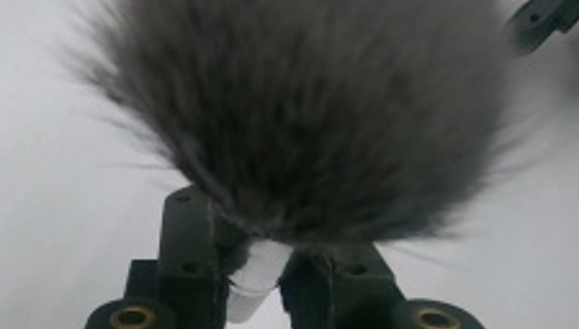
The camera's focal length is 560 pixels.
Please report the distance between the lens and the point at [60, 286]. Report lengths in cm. It's about 21.0 centimeters away.
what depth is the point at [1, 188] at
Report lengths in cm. I'd say 22.5 centimeters.
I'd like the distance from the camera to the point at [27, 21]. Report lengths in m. Approximately 0.279 meters.
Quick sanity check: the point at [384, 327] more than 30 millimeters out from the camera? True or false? True.
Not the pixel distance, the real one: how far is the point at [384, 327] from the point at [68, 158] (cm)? 20.3 centimeters or so.
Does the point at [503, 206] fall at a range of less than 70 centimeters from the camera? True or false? True.
